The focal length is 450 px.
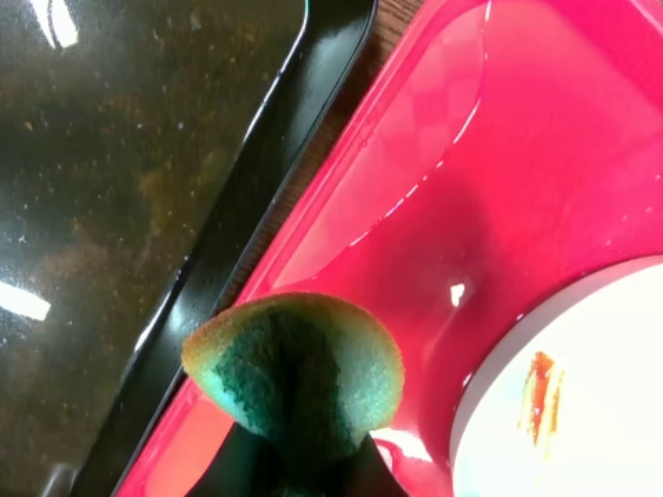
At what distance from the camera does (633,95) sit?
177 millimetres

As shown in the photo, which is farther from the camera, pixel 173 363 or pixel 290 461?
pixel 173 363

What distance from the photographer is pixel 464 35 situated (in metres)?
0.153

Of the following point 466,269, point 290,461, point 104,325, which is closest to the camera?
point 290,461

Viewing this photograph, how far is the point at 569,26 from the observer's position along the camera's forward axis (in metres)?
0.160

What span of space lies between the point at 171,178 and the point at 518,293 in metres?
0.152

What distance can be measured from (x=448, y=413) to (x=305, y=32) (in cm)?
18.1

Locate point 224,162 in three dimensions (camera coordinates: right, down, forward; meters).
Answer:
(-0.036, -0.029, 0.150)

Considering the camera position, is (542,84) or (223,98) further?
(542,84)

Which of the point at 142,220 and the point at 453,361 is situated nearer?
the point at 142,220

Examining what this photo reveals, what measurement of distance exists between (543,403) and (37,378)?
0.228 meters

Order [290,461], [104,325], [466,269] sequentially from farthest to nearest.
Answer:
[466,269] → [104,325] → [290,461]

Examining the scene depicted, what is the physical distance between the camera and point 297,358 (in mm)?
74

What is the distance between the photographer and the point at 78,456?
0.597 feet

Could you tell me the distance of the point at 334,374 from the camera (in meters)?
0.074

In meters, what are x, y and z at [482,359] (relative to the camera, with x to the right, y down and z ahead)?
(0.070, 0.052, 0.213)

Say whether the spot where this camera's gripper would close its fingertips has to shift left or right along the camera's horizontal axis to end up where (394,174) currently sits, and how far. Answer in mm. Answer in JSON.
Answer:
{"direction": "right", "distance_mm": 30}

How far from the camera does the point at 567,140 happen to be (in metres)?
0.178

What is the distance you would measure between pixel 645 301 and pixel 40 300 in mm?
249

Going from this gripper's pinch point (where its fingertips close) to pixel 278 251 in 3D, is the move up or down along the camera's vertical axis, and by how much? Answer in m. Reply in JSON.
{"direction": "up", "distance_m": 0.033}

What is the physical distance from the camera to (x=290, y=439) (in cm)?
7.0

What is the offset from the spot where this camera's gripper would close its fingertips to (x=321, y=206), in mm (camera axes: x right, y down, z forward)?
(3, -49, 69)

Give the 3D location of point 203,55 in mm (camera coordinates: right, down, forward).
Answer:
(-40, -60, 136)

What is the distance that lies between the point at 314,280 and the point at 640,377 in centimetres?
17.6

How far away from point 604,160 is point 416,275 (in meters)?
0.088

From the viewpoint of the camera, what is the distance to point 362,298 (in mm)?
184

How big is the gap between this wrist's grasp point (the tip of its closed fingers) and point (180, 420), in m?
0.115
